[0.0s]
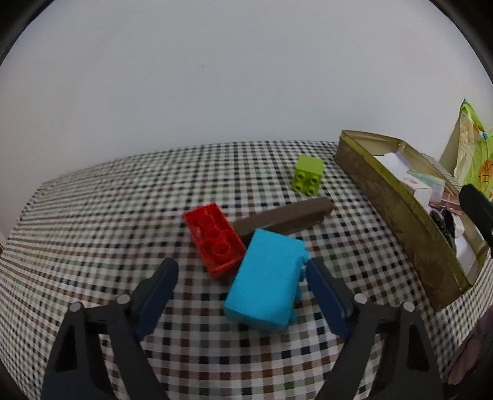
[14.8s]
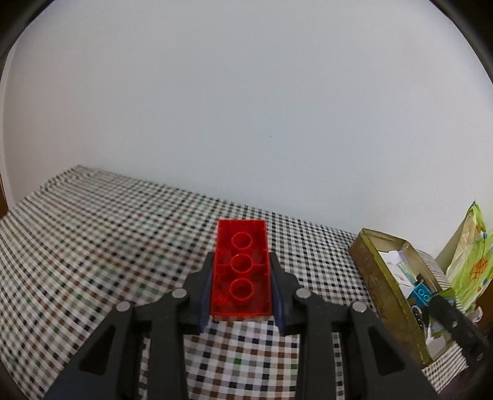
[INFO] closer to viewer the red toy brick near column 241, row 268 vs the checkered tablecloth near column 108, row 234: red toy brick
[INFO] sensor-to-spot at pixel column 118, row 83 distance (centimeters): 28
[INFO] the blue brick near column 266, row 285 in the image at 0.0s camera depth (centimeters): 10
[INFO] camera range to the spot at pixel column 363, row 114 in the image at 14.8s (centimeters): 28
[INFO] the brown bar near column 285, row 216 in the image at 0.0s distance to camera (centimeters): 15
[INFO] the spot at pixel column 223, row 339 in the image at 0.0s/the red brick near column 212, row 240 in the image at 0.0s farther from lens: red brick near column 212, row 240 in the image at 0.0s
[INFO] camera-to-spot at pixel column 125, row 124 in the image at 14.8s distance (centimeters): 33
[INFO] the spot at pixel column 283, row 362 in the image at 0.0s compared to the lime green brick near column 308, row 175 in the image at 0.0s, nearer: spot at pixel column 283, row 362 in the image at 0.0s
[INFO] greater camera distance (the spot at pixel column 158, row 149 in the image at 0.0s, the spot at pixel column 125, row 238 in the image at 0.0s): spot at pixel column 158, row 149 in the image at 0.0s
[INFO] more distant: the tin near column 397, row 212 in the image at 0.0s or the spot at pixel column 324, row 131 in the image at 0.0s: spot at pixel column 324, row 131 in the image at 0.0s
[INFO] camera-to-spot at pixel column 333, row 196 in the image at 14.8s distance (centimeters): 37
